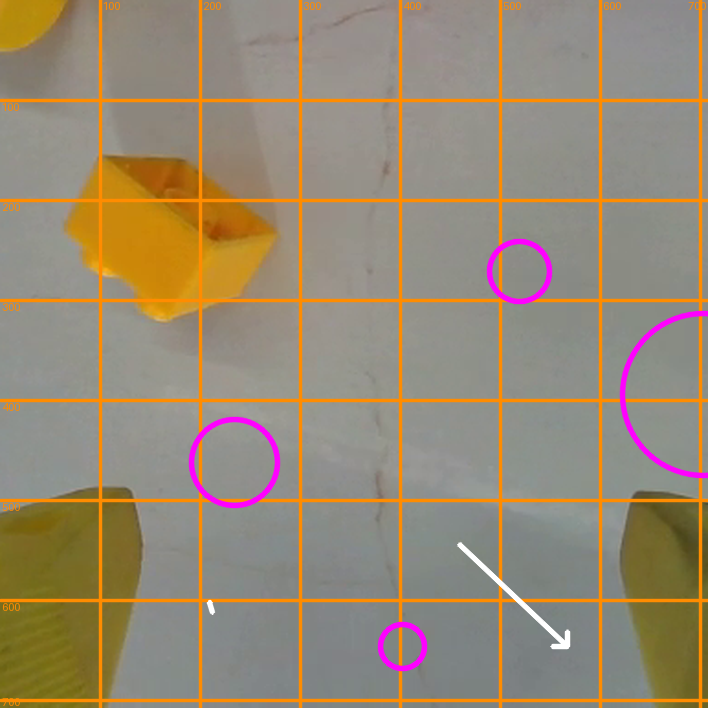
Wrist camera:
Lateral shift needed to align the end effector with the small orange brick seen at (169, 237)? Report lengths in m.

Around 0.042 metres to the left.

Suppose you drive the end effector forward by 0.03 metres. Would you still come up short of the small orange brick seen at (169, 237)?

Yes

